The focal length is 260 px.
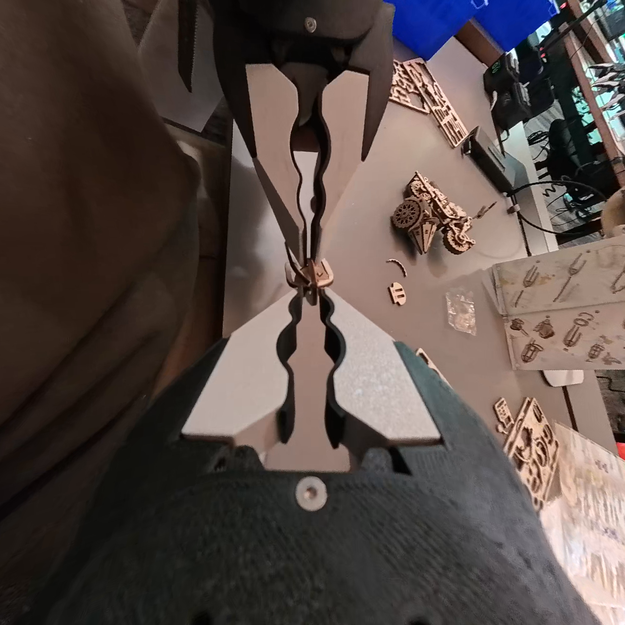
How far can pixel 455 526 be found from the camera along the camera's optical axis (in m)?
0.046

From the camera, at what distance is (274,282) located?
0.773 feet

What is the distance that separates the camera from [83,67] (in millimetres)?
111

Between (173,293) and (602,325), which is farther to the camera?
(602,325)

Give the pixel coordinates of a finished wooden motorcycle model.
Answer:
[434, 216]

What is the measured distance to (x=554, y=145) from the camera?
167.4 centimetres

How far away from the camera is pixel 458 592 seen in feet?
0.128

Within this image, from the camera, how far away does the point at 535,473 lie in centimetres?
35.2

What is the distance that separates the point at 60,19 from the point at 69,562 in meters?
0.178

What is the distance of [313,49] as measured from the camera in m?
0.134

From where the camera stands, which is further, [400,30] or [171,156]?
[400,30]

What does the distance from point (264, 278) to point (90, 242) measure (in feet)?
0.427

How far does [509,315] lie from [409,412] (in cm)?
44.6

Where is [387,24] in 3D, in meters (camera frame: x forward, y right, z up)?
(0.133, 0.038, 0.146)

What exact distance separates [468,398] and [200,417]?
353 millimetres

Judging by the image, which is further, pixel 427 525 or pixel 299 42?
pixel 299 42

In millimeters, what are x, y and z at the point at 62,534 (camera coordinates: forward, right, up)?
(150, -143, -127)

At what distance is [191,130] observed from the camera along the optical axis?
2.141 feet
